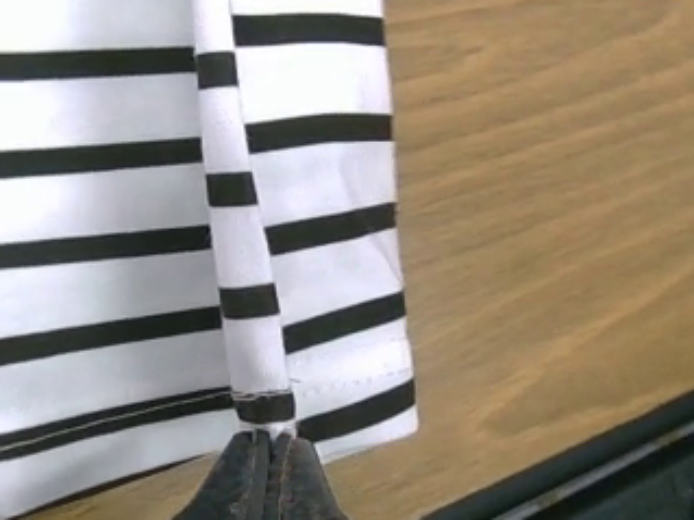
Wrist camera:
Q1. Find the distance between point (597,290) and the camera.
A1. The camera is 24.4cm from point (597,290).

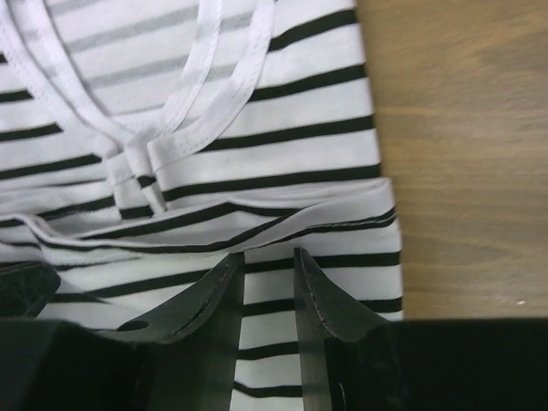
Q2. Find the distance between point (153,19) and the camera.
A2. The camera is 15.6cm from point (153,19).

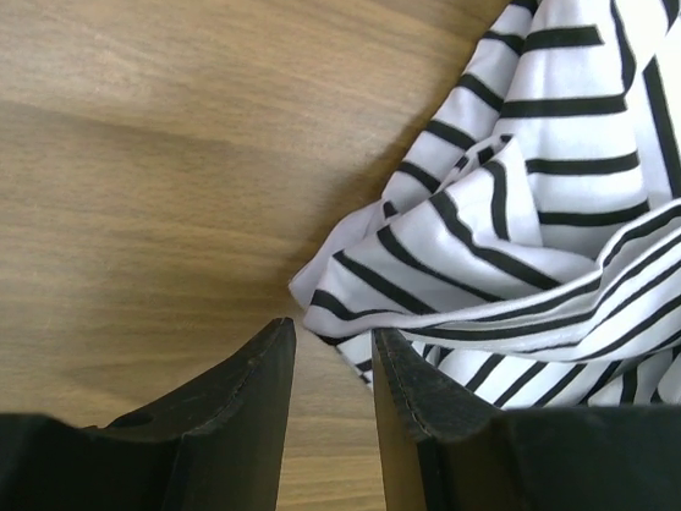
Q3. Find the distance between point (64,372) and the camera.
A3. The camera is 15.0cm from point (64,372).

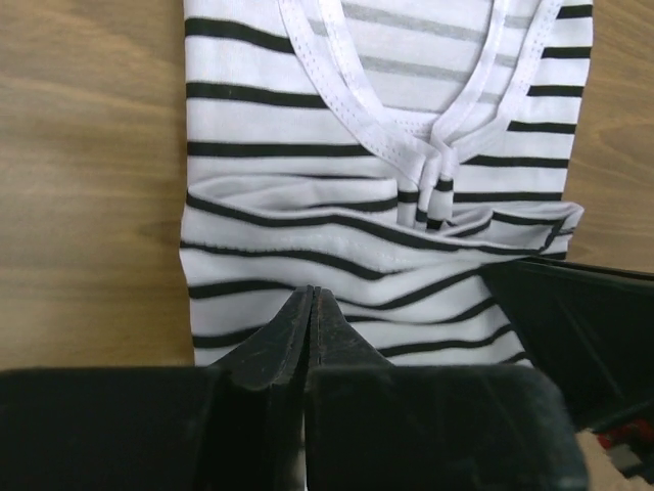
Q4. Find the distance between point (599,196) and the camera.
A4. The camera is 25.0cm from point (599,196).

